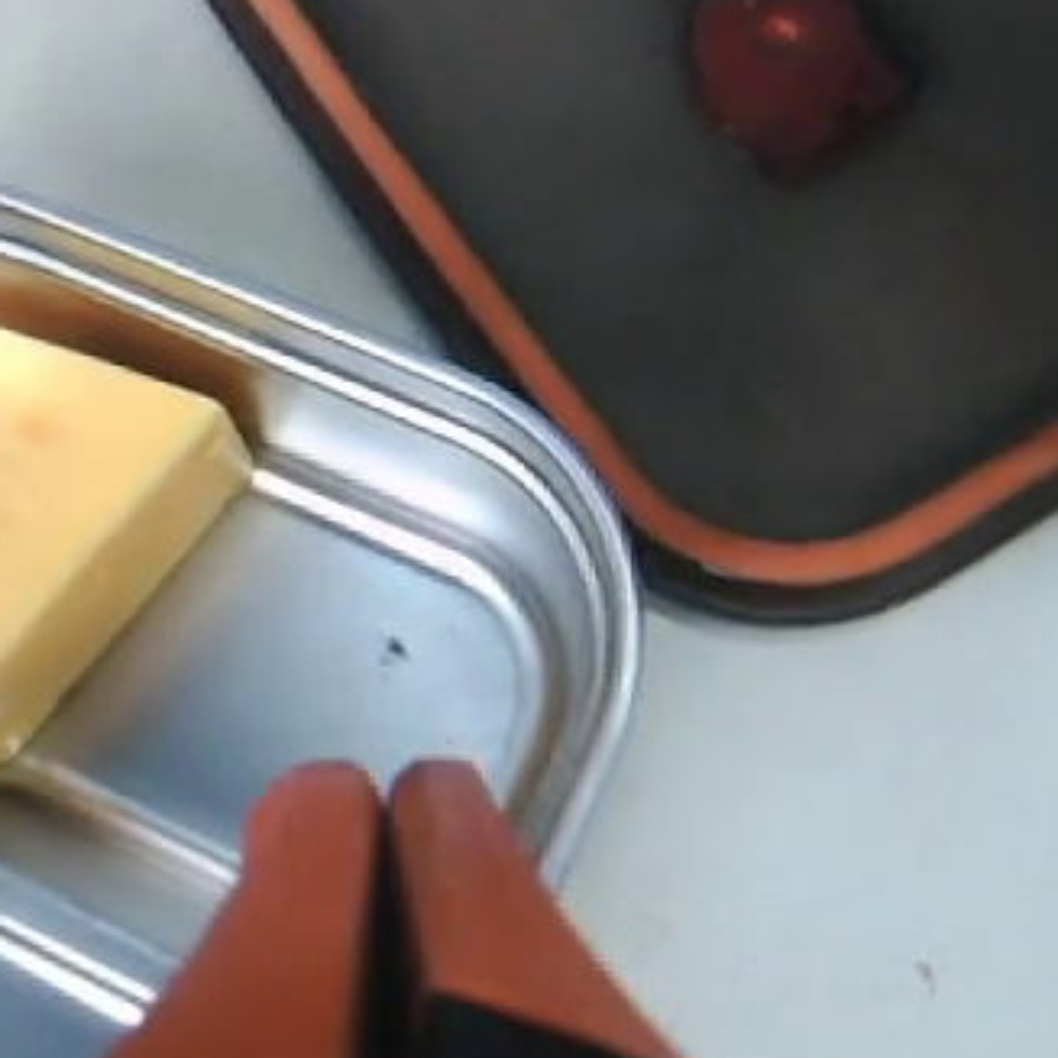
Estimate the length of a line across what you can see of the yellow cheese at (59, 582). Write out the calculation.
Actual span ~ 6.1 cm
Endpoints: (31, 732), (102, 360)
Span in the image = sqrt((102 - 31)**2 + (732 - 360)**2) = 379 px
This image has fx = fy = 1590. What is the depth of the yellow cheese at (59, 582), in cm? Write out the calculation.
Depth = focal length * actual span / span in the image = 1590 * 6.1 / 379 = 25.6 cm
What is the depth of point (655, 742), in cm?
25.0
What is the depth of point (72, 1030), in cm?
25.1
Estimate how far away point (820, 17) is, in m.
0.273
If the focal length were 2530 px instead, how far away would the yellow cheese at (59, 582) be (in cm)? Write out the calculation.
Depth = focal length * actual span / span in the image = 2530 * 6.1 / 379 = 40.7 cm
